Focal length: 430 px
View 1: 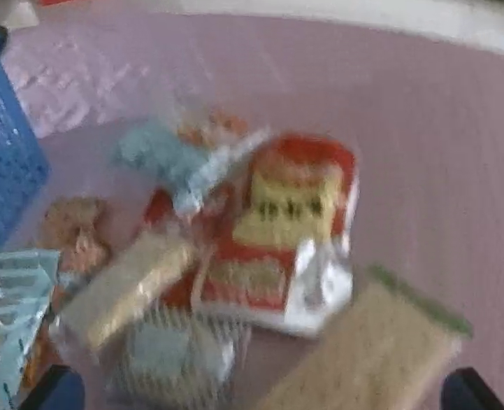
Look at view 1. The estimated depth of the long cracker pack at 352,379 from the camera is 180 mm.
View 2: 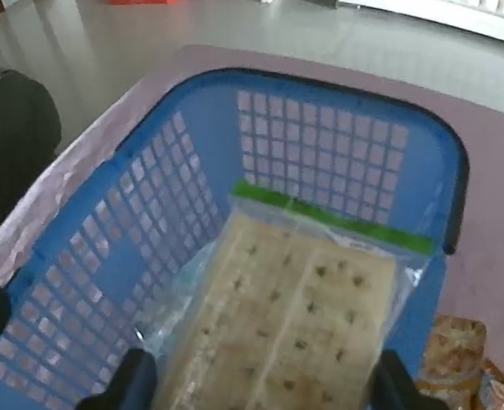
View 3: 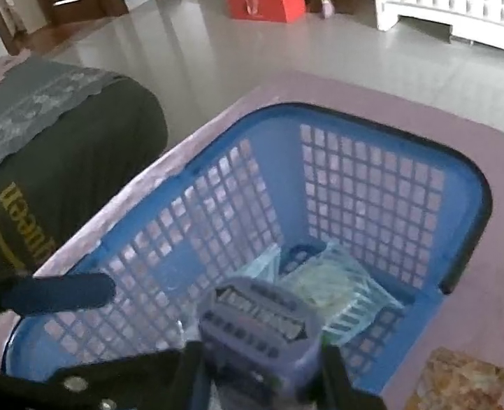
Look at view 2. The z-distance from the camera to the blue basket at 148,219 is 257 mm.
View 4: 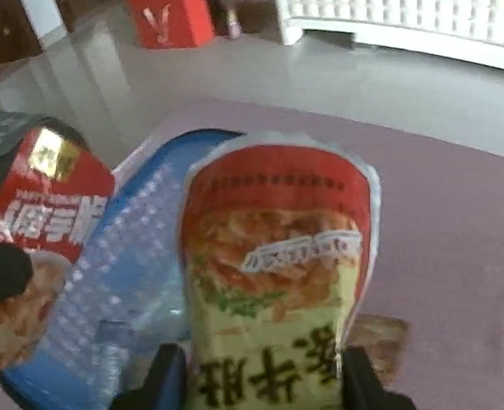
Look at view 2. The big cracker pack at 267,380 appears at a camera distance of 98 mm.
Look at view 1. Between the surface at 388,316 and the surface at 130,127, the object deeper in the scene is the surface at 130,127.
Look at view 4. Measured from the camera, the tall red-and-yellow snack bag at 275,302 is 104 mm away.
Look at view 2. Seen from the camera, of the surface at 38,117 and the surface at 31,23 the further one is the surface at 31,23.
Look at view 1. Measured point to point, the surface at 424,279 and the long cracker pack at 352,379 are 76 mm apart.
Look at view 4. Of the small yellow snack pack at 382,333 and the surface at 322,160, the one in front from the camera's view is the surface at 322,160.
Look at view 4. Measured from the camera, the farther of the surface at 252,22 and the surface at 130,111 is the surface at 252,22.
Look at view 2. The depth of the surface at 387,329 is 103 mm.
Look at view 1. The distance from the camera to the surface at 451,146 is 278 mm.
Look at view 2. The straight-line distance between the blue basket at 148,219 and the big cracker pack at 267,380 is 176 mm.
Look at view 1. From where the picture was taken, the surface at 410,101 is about 310 mm away.
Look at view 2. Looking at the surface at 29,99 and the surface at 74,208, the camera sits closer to the surface at 74,208.
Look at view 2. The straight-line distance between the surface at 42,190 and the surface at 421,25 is 1465 mm.
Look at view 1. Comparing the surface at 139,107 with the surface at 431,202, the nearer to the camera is the surface at 431,202.
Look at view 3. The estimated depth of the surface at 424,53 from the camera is 1415 mm.
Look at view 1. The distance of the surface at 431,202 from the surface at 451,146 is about 55 mm.
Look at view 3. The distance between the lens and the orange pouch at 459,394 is 244 mm.
